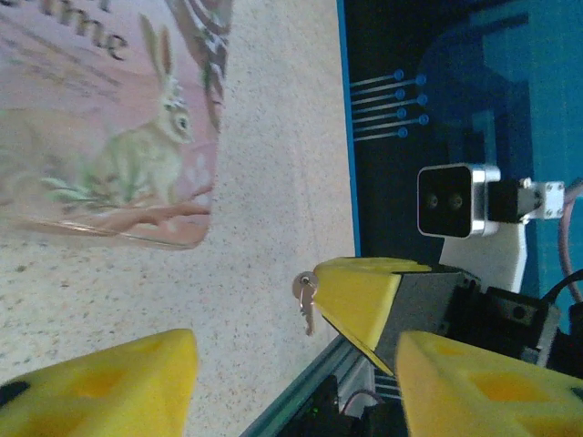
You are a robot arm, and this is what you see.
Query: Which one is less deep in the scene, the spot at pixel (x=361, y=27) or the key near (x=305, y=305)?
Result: The key near (x=305, y=305)
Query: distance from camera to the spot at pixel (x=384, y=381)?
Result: 704mm
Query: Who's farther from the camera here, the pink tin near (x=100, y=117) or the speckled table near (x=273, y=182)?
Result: The speckled table
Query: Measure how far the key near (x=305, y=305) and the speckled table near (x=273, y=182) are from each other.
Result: 262mm
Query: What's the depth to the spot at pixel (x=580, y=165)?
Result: 551mm
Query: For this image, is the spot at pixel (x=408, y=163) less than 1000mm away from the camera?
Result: Yes
